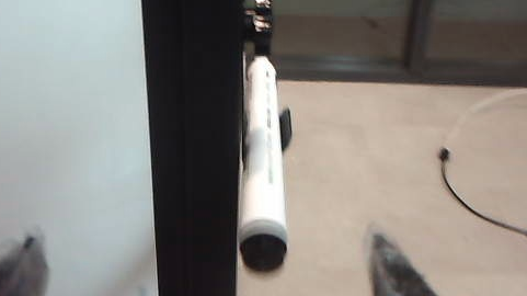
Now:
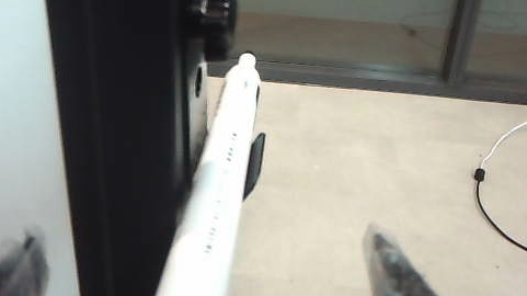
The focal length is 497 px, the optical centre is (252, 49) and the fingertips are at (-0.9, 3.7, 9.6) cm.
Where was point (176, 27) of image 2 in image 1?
[242, 35]
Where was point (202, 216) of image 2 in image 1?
[262, 162]
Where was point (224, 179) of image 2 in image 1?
[269, 140]
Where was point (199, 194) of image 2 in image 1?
[257, 149]
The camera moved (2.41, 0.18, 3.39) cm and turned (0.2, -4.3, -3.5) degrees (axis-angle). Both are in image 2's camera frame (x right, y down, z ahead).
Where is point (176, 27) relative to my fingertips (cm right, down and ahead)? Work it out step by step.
In image 1: (242, 35)
Lens distortion: small
With the camera's turn undone = (242, 35) rotated by (-0.2, 4.3, 3.5) degrees = (280, 37)
Parallax in x = 280 - 176 = 104 px
Pixels from centre = 280 - 252 = 28 px
Depth = (focal length * move right - pixels from centre * move ahead) / parallax = (497 * 2.41 - 28 * 3.39) / 104 = (1197.77 - 94.92) / 104 = 1102.85 / 104 = 10.6 cm
Right of the camera = (x - centre x) * depth / focal length = (176 - 252) * 10.6 / 497 = -1.6 cm
Down from the camera = (y - centre y) * depth / focal length = (27 - 49) * 10.6 / 497 = -0.5 cm
Offset = (right, down, depth) - fingertips = (-1.6, -0.5, 10.6) - (-0.9, 3.7, 9.6) = (-0.7, -4.2, 1.0) cm
Between the fingers? no
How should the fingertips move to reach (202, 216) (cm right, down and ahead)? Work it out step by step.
In image 1: (262, 162)
Lens distortion: small
With the camera's turn undone = (262, 162) rotated by (-0.2, 4.3, 3.5) degrees = (292, 166)
Parallax in x = 292 - 202 = 90 px
Pixels from centre = 292 - 252 = 40 px
Depth = (focal length * move right - pixels from centre * move ahead) / parallax = (497 * 2.41 - 40 * 3.39) / 90 = (1197.77 - 135.6) / 90 = 1062.17 / 90 = 11.8 cm
Right of the camera = (x - centre x) * depth / focal length = (202 - 252) * 11.8 / 497 = -1.2 cm
Down from the camera = (y - centre y) * depth / focal length = (216 - 49) * 11.8 / 497 = 4.0 cm
Offset = (right, down, depth) - fingertips = (-1.2, 4.0, 11.8) - (-0.9, 3.7, 9.6) = (-0.3, 0.3, 2.2) cm
Between the fingers? no
